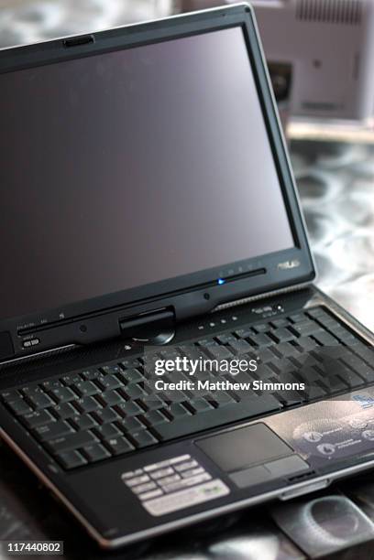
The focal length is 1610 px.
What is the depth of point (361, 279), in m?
1.438
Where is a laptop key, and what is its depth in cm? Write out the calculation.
Pixel: (217, 417)
Endpoints: (156, 434), (278, 401)
Size in the image = sqrt((278 - 156)**2 + (434 - 401)**2) = 126 px
Physical size ~ 9.2 cm
Distance = focal length * physical size / size in the image = 1610 * 9.2 / 126 = 117.6 cm
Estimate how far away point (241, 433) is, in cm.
116.4
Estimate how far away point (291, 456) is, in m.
1.144
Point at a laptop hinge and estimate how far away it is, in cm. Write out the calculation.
Pixel: (149, 326)
Endpoints: (120, 329), (174, 324)
Size in the image = sqrt((174 - 120)**2 + (329 - 324)**2) = 54 px
Physical size ~ 4.3 cm
Distance = focal length * physical size / size in the image = 1610 * 4.3 / 54 = 128.2 cm
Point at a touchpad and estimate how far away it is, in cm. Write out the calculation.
Pixel: (244, 447)
Endpoints: (203, 450), (292, 449)
Size in the image = sqrt((292 - 203)**2 + (450 - 449)**2) = 89 px
Physical size ~ 6.4 cm
Distance = focal length * physical size / size in the image = 1610 * 6.4 / 89 = 115.8 cm
